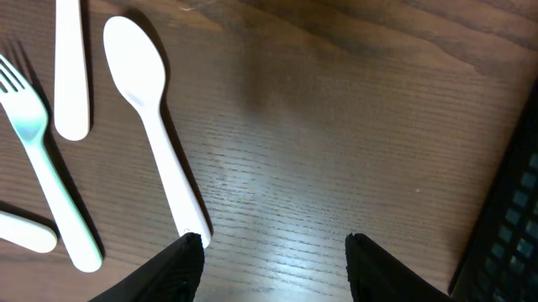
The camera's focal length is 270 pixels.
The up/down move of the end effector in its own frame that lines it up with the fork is 24 millimetres up.
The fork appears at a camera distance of 176 millimetres.
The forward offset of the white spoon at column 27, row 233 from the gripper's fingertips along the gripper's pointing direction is 81 millimetres.
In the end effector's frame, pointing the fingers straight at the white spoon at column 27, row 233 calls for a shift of 179 millimetres left and 70 millimetres down.
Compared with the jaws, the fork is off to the left.
